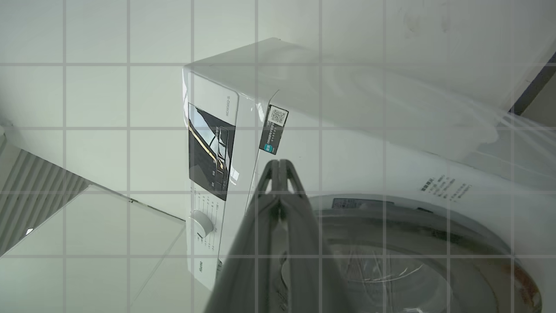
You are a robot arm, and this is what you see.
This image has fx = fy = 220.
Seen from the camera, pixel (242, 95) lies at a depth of 11.2 in.
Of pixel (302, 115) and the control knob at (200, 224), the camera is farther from the control knob at (200, 224).
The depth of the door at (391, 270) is 17.2 in.
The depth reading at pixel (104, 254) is 53.4 in.
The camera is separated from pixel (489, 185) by 9.7 in.
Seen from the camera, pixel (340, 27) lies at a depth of 27.4 in.
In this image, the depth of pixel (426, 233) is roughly 10.0 in.
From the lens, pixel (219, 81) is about 11.5 in away.
